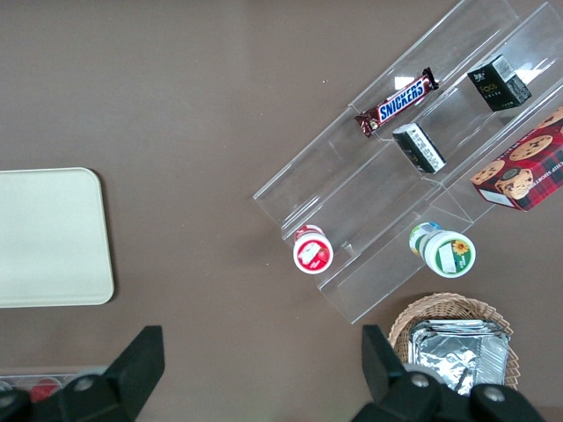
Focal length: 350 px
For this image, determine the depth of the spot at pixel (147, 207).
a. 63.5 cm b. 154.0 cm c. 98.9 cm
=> a
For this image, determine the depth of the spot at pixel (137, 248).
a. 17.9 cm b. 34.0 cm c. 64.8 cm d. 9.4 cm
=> c
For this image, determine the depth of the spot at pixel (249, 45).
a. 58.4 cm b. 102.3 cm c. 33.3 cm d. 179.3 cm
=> a
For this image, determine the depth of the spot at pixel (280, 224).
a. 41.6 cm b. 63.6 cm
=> b
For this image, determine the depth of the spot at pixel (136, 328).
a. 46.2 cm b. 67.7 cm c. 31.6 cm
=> b
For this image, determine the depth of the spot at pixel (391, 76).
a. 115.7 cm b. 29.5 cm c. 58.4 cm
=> c
